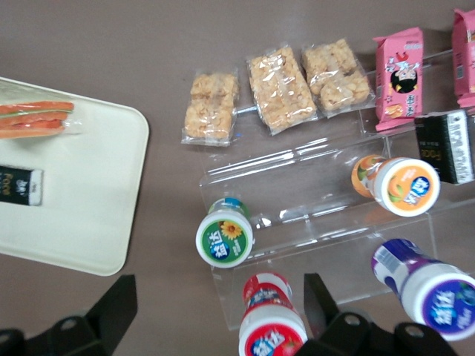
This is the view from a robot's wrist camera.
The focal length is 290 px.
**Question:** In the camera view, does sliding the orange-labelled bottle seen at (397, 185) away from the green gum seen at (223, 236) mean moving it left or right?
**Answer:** right

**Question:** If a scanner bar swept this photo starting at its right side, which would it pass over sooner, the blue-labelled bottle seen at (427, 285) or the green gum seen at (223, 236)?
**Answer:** the blue-labelled bottle

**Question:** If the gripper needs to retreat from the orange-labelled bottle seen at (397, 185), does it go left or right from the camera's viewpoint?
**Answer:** left

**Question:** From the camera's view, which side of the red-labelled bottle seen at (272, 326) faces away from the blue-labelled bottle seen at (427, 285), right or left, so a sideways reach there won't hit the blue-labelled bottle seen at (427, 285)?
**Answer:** left

